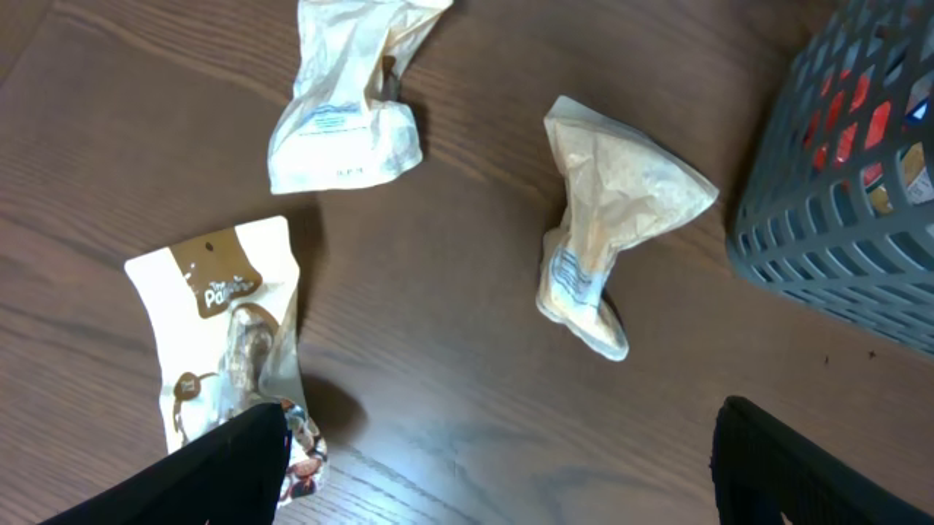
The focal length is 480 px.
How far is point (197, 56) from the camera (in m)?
0.436
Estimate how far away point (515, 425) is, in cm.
38.2
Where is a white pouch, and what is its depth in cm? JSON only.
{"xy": [345, 136], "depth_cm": 36.8}
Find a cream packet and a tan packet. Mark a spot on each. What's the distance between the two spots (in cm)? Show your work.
Cream packet: at (639, 194), depth ≈ 37.5 cm
Tan packet: at (215, 283), depth ≈ 38.3 cm
Gap in the image plane ≈ 34.8 cm
Depth gap = 38.3 - 37.5 = 0.8 cm
Straight-line distance = sqrt(gap in the image plane^2 + depth gap^2) = sqrt(34.8^2 + 0.8^2) = 34.8 cm
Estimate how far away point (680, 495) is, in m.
0.372
